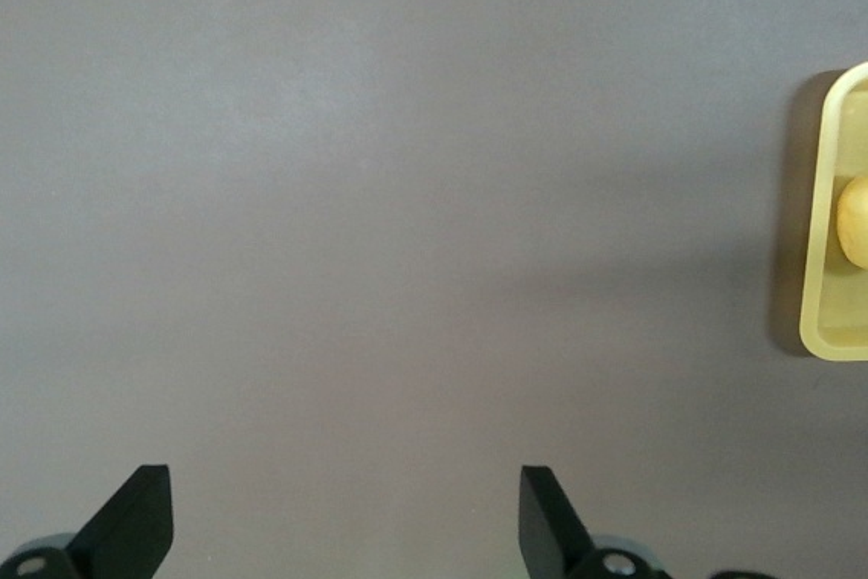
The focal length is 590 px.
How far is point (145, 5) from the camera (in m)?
0.568
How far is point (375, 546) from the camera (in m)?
0.676
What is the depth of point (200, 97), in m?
0.582
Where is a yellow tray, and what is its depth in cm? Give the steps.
Position in the image: (835, 283)
Edge pixels: (834, 84), (834, 359)
Size in the image = 359 - 84 = 275 px
Real size ≈ 24.4 cm
Depth = focal length * real size / size in the image = 590 * 24.4 / 275 = 52.3 cm
